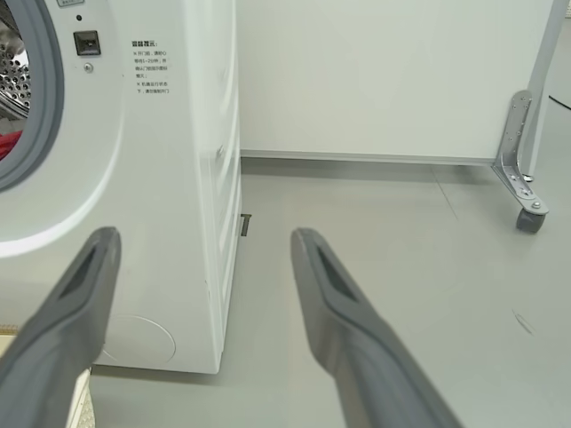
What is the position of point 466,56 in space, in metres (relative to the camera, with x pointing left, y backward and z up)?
(-0.334, -0.927, 0.300)

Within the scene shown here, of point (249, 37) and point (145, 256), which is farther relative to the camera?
point (249, 37)

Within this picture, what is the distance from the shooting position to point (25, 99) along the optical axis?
2.525 feet

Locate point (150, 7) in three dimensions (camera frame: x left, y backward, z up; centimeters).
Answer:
(10.6, -33.4, 16.4)

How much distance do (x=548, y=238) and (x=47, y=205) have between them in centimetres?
93.8

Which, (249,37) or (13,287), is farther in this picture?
(249,37)

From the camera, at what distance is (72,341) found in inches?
2.92

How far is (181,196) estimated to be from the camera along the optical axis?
42.8cm

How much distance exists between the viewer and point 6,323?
0.519m

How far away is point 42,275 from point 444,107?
33.13 inches

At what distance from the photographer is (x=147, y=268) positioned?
0.475m

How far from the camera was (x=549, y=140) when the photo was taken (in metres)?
1.382

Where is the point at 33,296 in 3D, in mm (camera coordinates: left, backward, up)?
(314, -492, -102)

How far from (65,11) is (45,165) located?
0.509 ft

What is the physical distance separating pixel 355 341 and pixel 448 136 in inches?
39.71

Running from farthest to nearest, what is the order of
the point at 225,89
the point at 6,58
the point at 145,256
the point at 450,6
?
the point at 450,6 → the point at 6,58 → the point at 225,89 → the point at 145,256

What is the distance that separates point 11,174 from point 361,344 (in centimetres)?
45.5

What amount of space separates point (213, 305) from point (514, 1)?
767 mm

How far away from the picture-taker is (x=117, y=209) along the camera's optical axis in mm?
429

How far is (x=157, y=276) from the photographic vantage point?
19.05 inches

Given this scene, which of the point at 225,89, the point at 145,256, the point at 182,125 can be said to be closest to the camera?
the point at 182,125

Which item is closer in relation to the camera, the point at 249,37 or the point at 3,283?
the point at 3,283

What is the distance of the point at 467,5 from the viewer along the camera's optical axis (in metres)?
0.876
